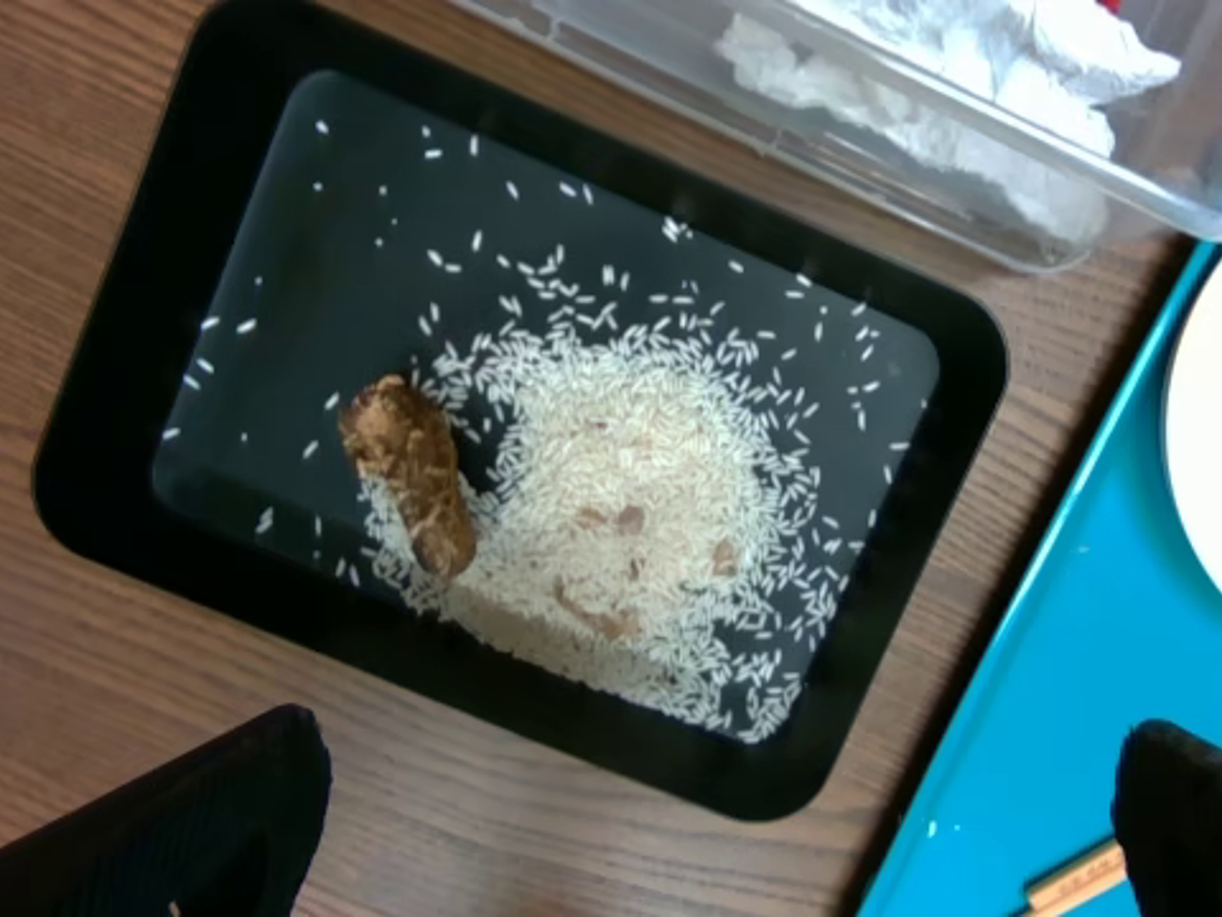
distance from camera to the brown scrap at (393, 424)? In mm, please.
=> 269 mm
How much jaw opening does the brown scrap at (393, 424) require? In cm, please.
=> 2.5 cm
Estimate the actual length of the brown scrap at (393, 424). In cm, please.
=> 6.5 cm
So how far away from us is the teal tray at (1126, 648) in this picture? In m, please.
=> 0.309 m
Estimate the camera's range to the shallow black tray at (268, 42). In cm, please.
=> 26.0 cm
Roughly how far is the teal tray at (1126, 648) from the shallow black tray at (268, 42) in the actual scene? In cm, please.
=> 36.2 cm
